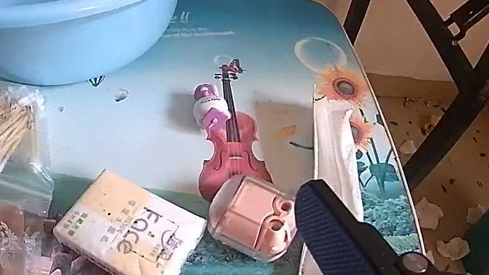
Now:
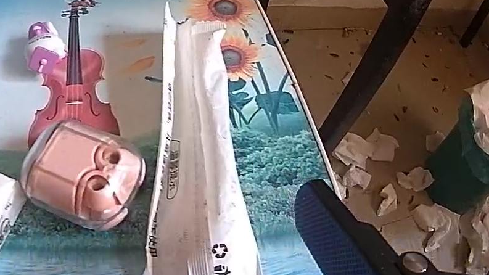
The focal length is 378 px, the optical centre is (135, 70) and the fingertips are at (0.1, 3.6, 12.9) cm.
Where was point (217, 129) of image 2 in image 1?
[353, 191]
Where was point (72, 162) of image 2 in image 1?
[257, 208]
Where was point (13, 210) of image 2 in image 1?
[197, 243]
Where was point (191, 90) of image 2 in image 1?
[332, 158]
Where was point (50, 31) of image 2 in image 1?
[216, 94]
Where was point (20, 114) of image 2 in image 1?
[190, 163]
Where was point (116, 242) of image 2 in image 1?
[272, 272]
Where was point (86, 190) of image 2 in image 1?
[268, 230]
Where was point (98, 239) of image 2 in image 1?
[260, 269]
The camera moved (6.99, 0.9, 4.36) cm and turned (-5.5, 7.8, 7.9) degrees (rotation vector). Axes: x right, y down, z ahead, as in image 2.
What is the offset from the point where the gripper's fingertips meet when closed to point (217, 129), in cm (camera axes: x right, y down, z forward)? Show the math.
Same point in image 1: (353, 191)
Lens distortion: too large to triangulate
Depth by eye ≈ 15.9 cm
Right of the camera = (x - centre x) · depth / focal length = (217 - 135) · 15.9 / 378 = 3.4 cm
Down from the camera = (y - centre y) · depth / focal length = (129 - 70) · 15.9 / 378 = 2.5 cm
Offset = (right, down, depth) - fingertips = (3.4, 2.5, 15.9) - (0.1, 3.6, 12.9) = (3.3, -1.1, 3.0) cm
Between the fingers? no
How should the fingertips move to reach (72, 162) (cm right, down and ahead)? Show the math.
Same point in image 1: (257, 208)
Lens distortion: too large to triangulate
Depth by eye ≈ 14.4 cm
Right of the camera = (x - centre x) · depth / focal length = (72 - 135) · 14.4 / 378 = -2.4 cm
Down from the camera = (y - centre y) · depth / focal length = (162 - 70) · 14.4 / 378 = 3.5 cm
Offset = (right, down, depth) - fingertips = (-2.4, 3.5, 14.4) - (0.1, 3.6, 12.9) = (-2.5, -0.1, 1.5) cm
Between the fingers? maybe
